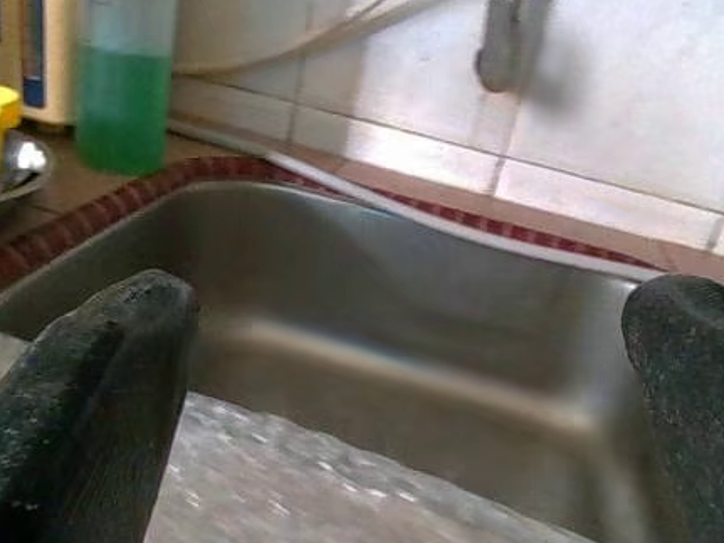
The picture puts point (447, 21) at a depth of 22 inches.
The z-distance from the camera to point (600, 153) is 22 inches.
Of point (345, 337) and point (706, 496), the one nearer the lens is point (706, 496).
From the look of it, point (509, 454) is 21 inches from the camera.
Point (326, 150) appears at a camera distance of 24 inches.
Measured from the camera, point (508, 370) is 22 inches away.
